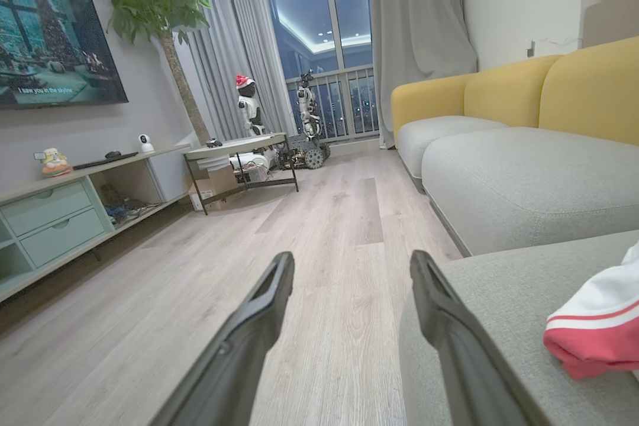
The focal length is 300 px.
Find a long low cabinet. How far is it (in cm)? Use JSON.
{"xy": [48, 219], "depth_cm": 128.7}
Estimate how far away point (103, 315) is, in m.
1.132
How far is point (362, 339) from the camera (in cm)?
80.6
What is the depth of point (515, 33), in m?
2.126
